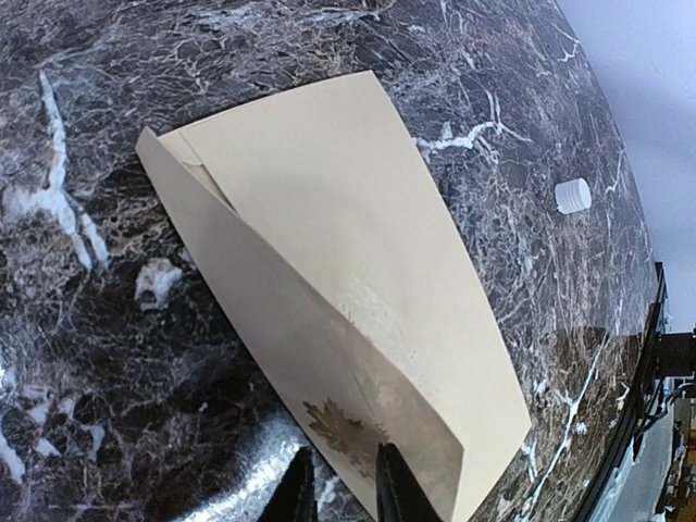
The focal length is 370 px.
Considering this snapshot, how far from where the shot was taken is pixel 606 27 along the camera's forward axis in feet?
1.27

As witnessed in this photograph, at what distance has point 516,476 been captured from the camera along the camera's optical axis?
186 millimetres

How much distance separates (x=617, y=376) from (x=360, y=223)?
1.138ft

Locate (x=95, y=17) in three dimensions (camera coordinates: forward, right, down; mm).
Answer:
(95, -88, -89)

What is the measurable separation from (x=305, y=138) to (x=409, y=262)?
6.5 cm

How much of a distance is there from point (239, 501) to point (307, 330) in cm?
6.8

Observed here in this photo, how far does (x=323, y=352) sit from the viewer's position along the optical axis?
0.10 m

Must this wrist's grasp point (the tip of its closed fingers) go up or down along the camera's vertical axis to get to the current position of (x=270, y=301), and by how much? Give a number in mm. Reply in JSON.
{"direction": "up", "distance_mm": 43}

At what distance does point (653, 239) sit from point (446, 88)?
1.812 ft

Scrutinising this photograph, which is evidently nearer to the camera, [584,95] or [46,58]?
[46,58]

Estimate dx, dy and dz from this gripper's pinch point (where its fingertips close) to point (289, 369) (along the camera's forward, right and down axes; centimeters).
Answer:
(1.5, -1.7, -2.2)

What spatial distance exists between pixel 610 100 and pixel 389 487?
61.3 centimetres

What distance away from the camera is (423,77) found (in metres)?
0.18

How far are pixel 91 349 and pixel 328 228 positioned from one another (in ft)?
0.29

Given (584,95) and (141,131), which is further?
(584,95)

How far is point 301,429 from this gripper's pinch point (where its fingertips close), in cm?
3.3

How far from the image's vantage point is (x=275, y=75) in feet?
0.43

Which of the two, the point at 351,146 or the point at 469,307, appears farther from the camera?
the point at 469,307

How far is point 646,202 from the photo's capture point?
45.6cm

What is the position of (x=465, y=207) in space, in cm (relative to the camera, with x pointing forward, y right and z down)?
(18.2, 6.5, -2.8)

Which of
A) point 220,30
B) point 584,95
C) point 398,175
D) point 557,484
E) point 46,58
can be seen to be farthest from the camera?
point 584,95

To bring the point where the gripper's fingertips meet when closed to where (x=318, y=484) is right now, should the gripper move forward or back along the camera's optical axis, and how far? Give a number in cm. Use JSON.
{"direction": "back", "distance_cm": 2.1}

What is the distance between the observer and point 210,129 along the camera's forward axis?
0.380 ft

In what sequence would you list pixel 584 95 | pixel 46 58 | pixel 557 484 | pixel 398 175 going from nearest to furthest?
pixel 46 58 < pixel 398 175 < pixel 557 484 < pixel 584 95

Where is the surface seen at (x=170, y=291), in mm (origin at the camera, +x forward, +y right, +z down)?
(105, -51, 9)

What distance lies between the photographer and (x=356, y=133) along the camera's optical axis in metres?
0.15

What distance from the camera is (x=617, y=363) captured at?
30.0 centimetres
